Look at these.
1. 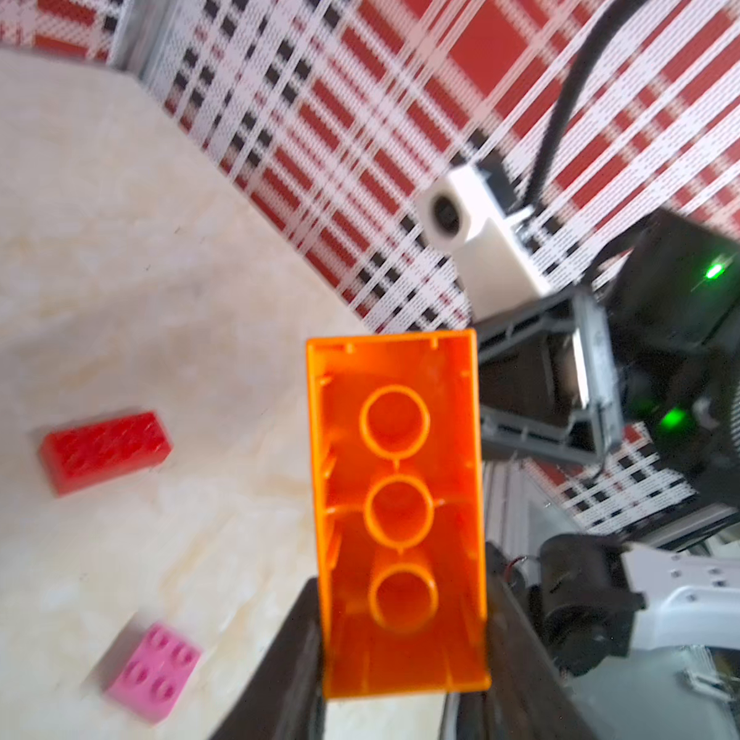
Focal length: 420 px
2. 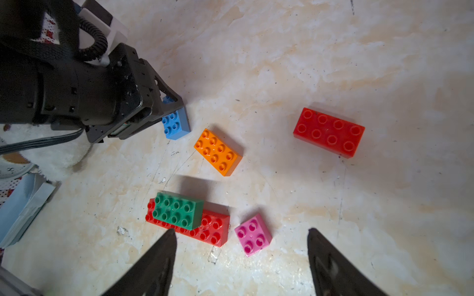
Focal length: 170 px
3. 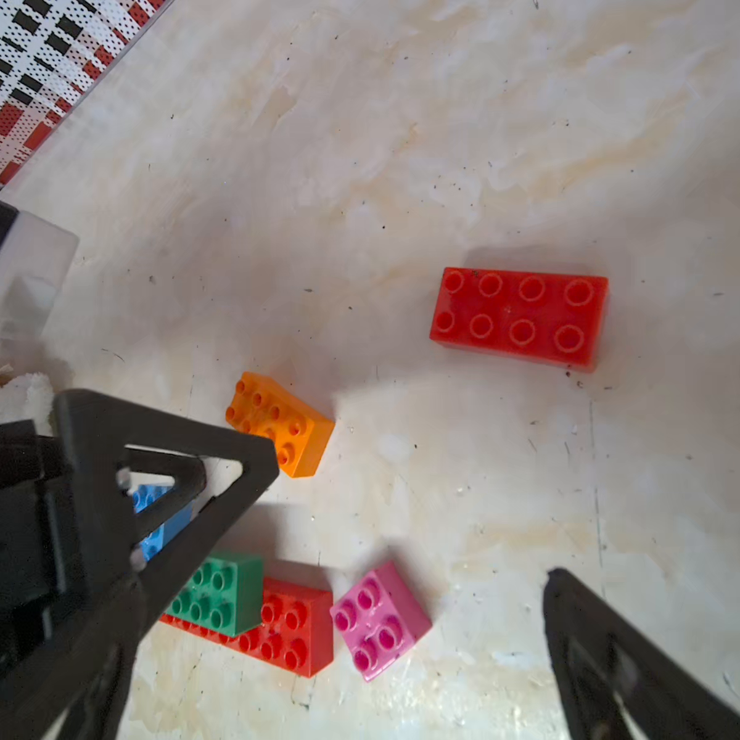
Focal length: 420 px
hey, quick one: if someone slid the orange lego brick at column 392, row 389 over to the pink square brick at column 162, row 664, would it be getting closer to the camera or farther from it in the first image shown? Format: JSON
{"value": "farther"}
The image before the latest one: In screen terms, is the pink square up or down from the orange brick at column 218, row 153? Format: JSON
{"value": "down"}
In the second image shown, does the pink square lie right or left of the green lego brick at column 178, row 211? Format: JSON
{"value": "right"}
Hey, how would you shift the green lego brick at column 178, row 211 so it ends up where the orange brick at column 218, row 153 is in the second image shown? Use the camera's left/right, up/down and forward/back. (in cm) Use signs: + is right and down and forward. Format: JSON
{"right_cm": 5.0, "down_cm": -6.9, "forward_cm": 1.4}
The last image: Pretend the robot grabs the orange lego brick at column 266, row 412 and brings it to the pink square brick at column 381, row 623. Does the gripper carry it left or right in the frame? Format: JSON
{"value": "right"}
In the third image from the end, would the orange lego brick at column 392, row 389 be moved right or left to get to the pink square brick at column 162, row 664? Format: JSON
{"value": "left"}
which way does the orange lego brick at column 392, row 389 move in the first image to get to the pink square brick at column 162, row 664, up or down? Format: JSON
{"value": "down"}
